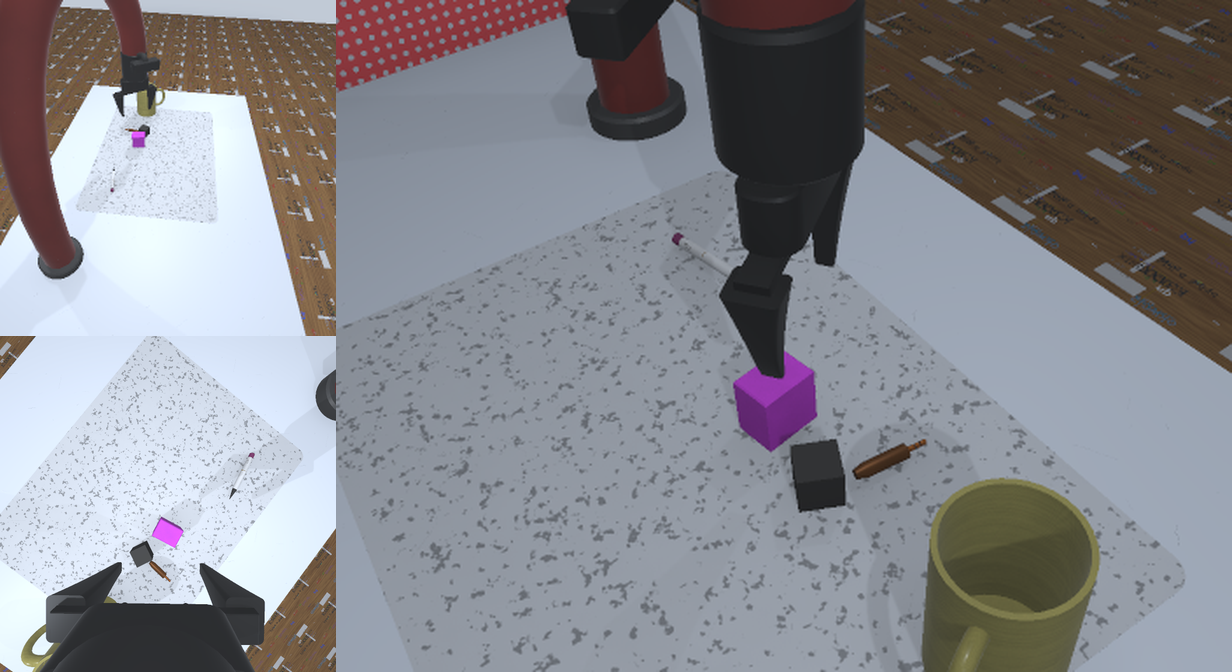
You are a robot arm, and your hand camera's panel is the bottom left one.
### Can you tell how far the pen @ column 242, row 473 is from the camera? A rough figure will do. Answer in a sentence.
The camera is 26 cm from the pen @ column 242, row 473.

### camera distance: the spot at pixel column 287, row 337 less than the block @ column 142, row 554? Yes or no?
no

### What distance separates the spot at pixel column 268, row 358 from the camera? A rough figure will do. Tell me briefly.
Approximately 27 cm.

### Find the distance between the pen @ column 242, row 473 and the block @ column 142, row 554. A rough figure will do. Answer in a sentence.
I get 22 cm.

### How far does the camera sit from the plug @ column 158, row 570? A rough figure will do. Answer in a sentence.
I'd say 25 cm.

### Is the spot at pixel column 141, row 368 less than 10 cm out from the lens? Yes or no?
no

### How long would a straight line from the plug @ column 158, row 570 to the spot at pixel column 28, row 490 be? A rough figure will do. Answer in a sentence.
I'd say 27 cm.

